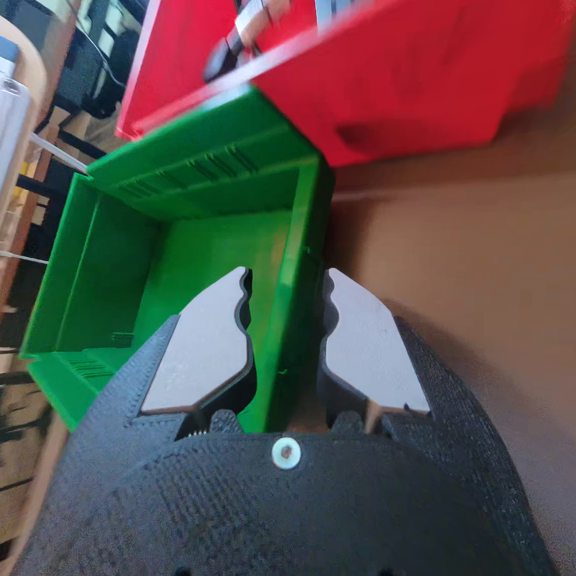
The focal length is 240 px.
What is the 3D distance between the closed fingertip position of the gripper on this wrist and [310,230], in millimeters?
31

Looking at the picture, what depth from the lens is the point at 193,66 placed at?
0.249 meters

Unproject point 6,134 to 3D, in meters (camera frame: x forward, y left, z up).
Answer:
(0.248, 0.289, 0.158)

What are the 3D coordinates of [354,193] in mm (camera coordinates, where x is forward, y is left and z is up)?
(194, -53, 76)

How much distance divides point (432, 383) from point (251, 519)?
2.20 inches

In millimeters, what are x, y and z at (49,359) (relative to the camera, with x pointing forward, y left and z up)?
(257, 253, -76)

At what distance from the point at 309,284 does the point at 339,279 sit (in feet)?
0.146

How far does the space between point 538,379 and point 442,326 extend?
46 millimetres

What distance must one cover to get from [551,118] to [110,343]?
45.4 centimetres

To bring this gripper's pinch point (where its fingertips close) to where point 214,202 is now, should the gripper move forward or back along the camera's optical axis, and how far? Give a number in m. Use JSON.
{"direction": "forward", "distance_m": 0.098}

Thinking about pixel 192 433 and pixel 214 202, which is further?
pixel 214 202

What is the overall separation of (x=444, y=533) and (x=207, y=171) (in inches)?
8.74

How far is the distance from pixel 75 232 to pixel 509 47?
373mm

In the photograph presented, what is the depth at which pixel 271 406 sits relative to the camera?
5.54 inches

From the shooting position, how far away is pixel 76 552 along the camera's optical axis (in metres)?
0.038

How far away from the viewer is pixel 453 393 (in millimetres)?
66

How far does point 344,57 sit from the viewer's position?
10.7 centimetres

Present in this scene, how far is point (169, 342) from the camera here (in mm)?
81

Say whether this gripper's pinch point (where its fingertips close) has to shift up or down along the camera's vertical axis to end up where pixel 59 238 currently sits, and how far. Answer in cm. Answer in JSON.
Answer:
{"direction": "up", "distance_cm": 4.5}

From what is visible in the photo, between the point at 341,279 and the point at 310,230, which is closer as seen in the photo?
the point at 341,279

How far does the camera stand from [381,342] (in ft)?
0.267

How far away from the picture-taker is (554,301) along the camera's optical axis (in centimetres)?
12.2

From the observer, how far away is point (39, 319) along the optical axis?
0.878 ft

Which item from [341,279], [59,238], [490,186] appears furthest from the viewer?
[59,238]

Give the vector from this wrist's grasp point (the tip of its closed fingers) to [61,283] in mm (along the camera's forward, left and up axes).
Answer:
(132, 259, -4)

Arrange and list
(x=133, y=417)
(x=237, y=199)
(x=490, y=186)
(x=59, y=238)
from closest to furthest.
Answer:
(x=133, y=417), (x=490, y=186), (x=237, y=199), (x=59, y=238)

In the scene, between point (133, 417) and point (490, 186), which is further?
point (490, 186)
